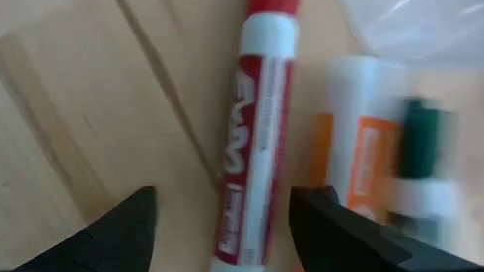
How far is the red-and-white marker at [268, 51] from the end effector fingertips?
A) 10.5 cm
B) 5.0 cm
B
